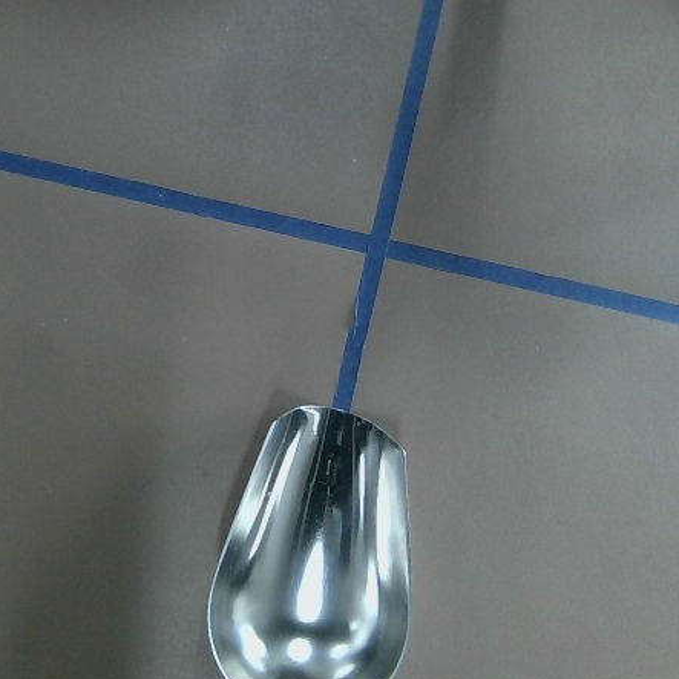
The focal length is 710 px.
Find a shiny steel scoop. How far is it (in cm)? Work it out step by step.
Pixel: (310, 593)
Opposite edges: (218, 569), (408, 569)
Apparent size = 408 - 218 = 190 px
Actual size ≈ 9.6 cm
Depth = focal length · actual size / apparent size = 710 · 9.6 / 190 = 35.9 cm
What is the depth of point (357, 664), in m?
0.35
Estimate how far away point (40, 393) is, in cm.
37.3
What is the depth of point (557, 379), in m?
0.38
